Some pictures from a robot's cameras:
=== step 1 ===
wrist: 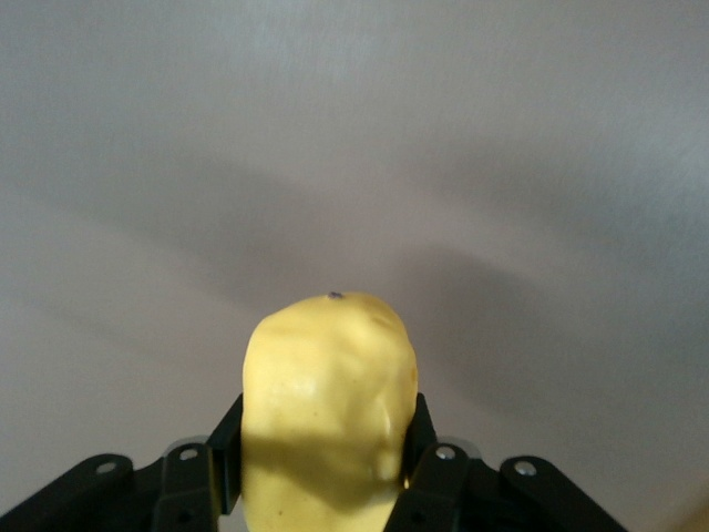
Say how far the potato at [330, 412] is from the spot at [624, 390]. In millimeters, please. 219 millimeters
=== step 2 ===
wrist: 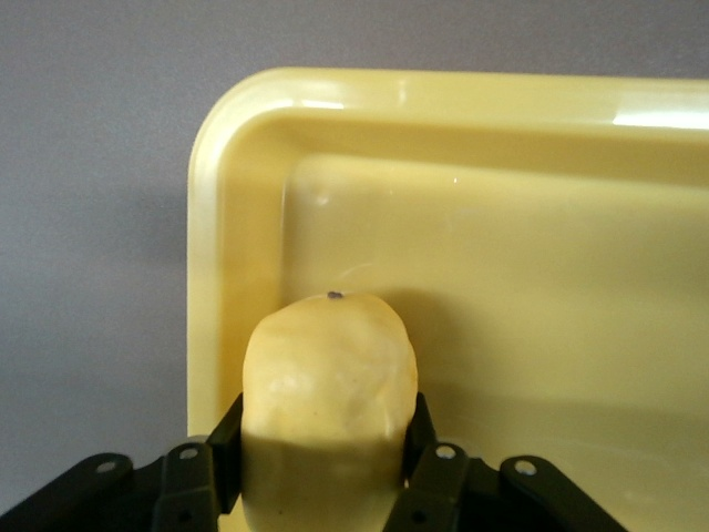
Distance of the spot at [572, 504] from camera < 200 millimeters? yes
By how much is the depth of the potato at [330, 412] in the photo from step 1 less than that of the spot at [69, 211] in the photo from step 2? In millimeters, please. 83 millimeters
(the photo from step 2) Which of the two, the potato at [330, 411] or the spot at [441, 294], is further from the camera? the spot at [441, 294]
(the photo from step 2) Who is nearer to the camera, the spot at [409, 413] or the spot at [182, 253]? the spot at [409, 413]
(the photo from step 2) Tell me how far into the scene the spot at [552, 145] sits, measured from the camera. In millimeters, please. 135 millimeters
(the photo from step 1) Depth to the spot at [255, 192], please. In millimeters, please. 263 millimeters
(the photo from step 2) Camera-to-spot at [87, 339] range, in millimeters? 222 millimeters
